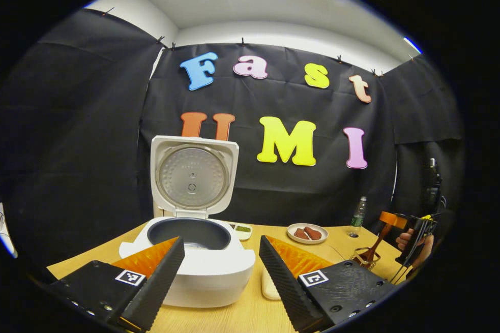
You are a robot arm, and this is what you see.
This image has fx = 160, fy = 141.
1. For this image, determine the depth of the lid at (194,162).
about 40 cm
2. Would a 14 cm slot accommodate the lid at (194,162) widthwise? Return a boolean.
false
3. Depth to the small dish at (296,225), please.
about 69 cm
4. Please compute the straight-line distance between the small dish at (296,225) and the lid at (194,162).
about 61 cm
